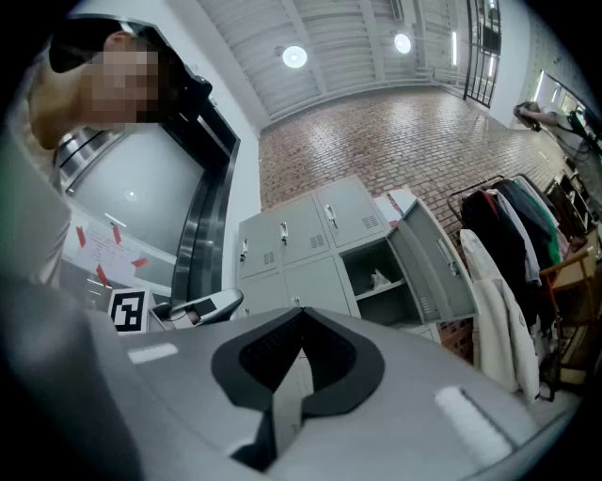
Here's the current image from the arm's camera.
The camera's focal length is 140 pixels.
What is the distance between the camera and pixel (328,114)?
~2257 mm.
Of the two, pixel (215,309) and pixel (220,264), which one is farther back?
Pixel (220,264).
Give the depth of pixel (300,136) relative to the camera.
~2152 mm.
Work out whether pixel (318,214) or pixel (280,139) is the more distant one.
Pixel (280,139).
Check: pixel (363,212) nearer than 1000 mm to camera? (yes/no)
Yes.
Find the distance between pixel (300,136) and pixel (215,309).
~2716 mm.
